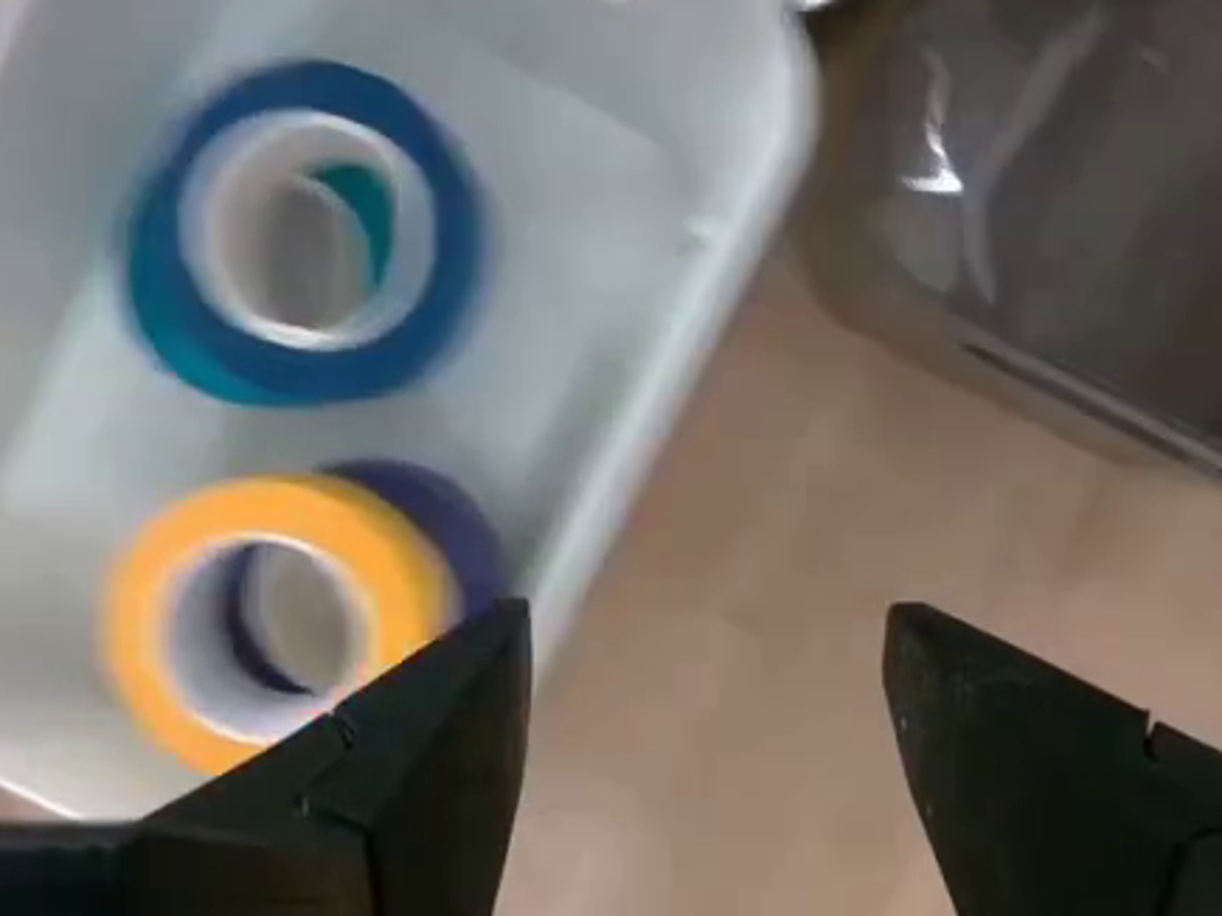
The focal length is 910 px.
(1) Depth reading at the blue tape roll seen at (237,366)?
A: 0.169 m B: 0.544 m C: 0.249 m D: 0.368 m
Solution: A
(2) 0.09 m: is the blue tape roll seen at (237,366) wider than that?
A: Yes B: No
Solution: B
